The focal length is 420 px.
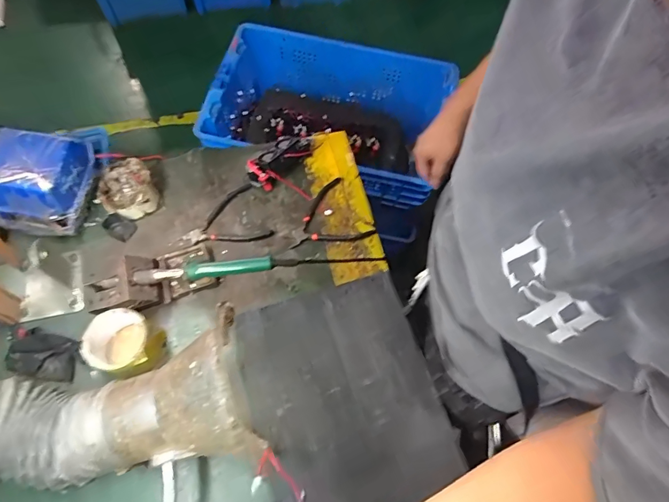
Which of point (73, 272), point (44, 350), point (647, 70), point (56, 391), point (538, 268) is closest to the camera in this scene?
point (647, 70)

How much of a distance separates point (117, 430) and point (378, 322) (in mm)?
376

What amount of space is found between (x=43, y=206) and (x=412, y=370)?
593 millimetres

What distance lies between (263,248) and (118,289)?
225mm

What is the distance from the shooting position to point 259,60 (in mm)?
1112

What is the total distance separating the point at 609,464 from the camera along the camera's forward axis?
28.7 centimetres

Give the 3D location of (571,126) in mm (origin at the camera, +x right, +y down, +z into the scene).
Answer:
(142, -74, 250)

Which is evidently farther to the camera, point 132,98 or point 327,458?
point 132,98

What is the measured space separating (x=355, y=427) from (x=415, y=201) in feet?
1.91

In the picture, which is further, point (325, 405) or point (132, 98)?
point (132, 98)

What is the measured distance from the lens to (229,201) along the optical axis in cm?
73.0

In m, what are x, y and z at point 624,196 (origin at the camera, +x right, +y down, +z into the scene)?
(0.143, -0.027, 0.205)

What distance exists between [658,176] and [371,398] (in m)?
0.50

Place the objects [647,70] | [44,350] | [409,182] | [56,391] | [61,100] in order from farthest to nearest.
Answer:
[61,100], [409,182], [44,350], [56,391], [647,70]

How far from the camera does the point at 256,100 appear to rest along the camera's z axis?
3.776ft

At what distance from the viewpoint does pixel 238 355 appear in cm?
61.3

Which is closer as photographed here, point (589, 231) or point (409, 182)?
point (589, 231)

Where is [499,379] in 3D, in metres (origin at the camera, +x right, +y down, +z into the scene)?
(0.192, 0.150, 0.489)

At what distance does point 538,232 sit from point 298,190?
0.51 metres

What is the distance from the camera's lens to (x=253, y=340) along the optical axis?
0.63m

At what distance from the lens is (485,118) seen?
0.34 metres

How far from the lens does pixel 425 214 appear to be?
1184 mm

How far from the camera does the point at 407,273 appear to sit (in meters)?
1.23
